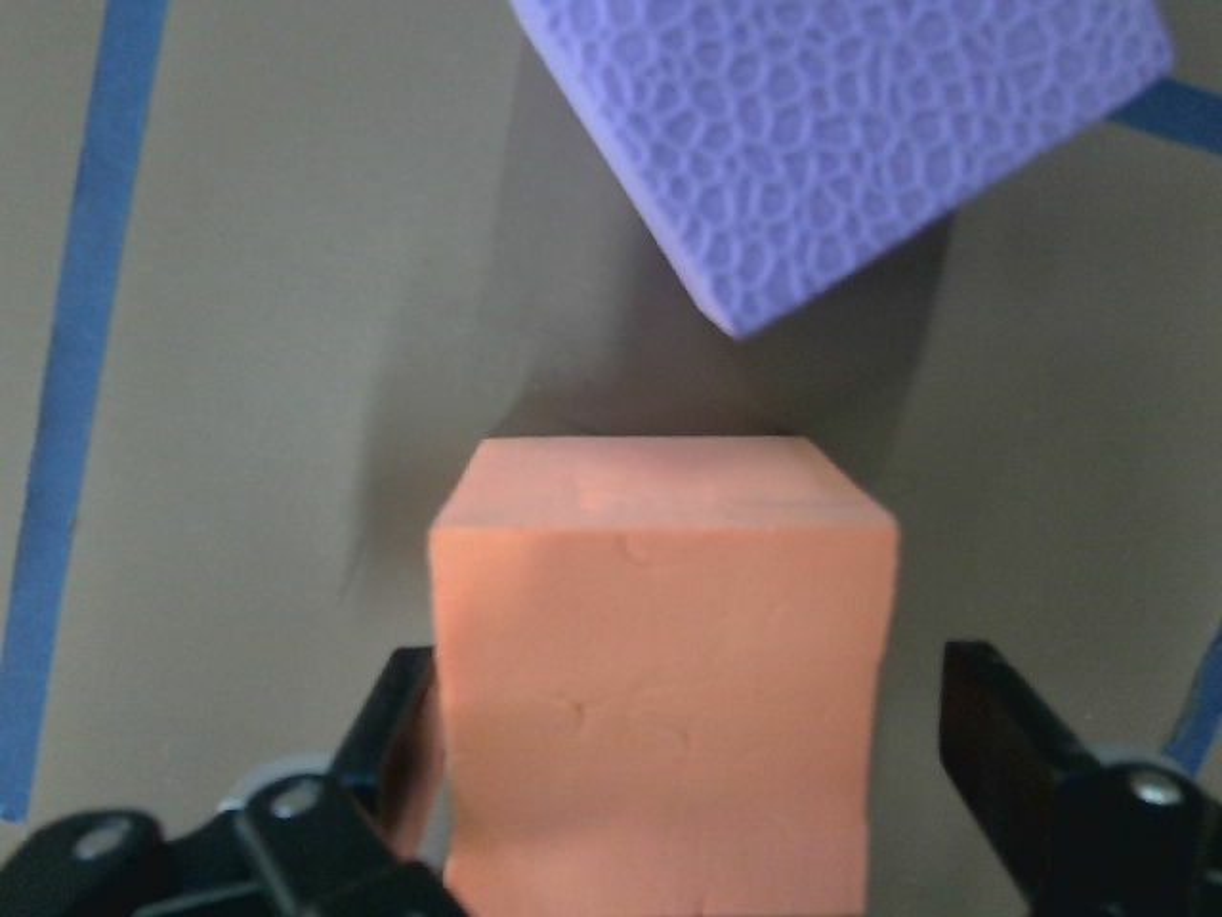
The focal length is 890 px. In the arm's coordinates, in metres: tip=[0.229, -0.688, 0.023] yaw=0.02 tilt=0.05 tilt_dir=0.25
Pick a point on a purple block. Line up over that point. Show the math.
Purple block: pixel (783, 138)
Where the gripper would land: (691, 672)
Error right in the image ≈ 0.007 m
Error up in the image ≈ 0.085 m
Image right, in the arm's axes = (cos(yaw), sin(yaw)) = (cos(0.02), sin(0.02)) = (1.000, 0.020)
Image up, in the arm's axes = (-sin(yaw), cos(yaw)) = (-0.020, 1.000)
Move = error right × image right + error up × image up = 0.007 × (1.000, 0.020) + 0.085 × (-0.020, 1.000) = (0.005, 0.085) m
Goal = tip + move = (0.229, -0.688) + (0.005, 0.085) = (0.234, -0.603) m
Distance to move = √(0.005² + 0.085²) = 0.085 m
Already lined up (within 0.02 m)? 0.085 ≥ 0.02, so no
